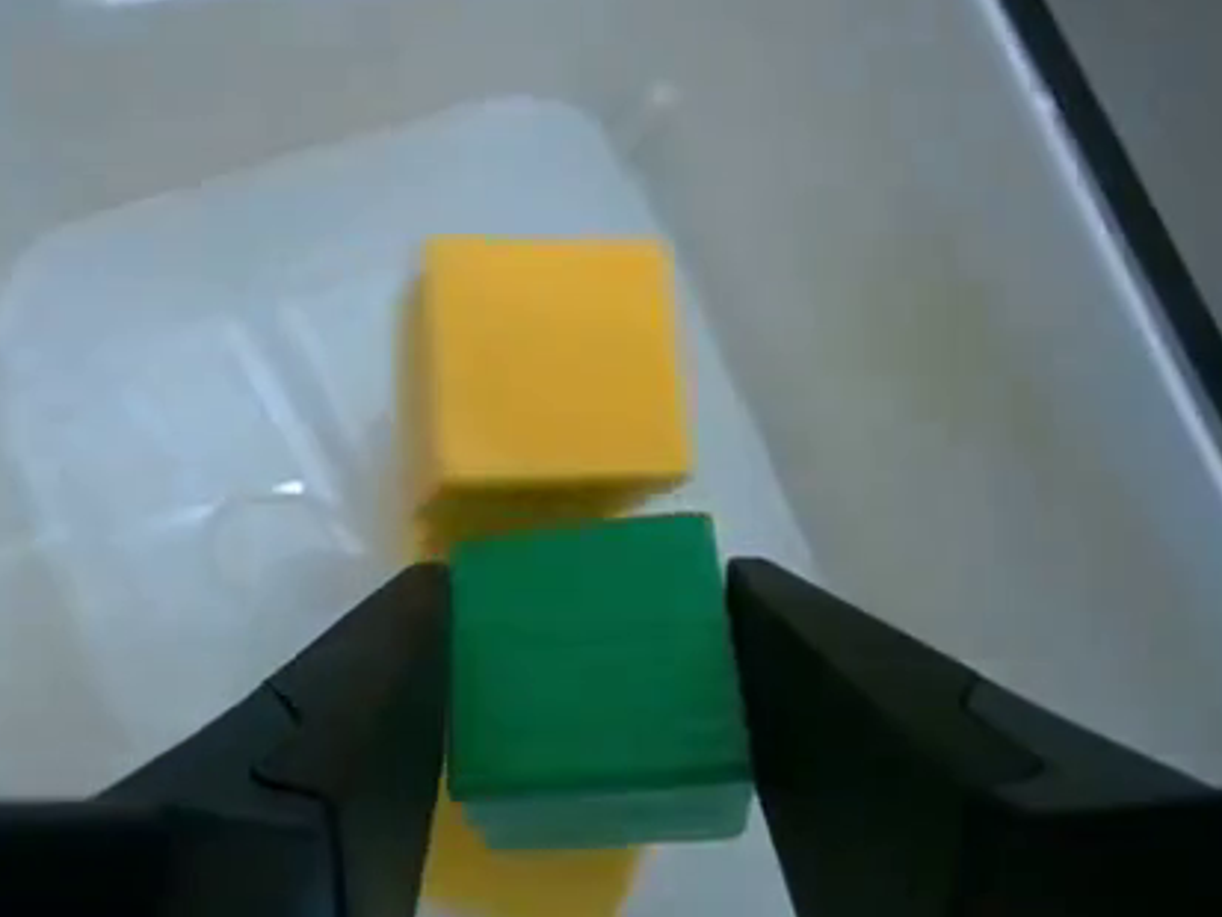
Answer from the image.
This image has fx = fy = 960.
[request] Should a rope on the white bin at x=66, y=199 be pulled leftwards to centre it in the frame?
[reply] No.
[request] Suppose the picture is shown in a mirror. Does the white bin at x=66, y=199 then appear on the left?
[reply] No.
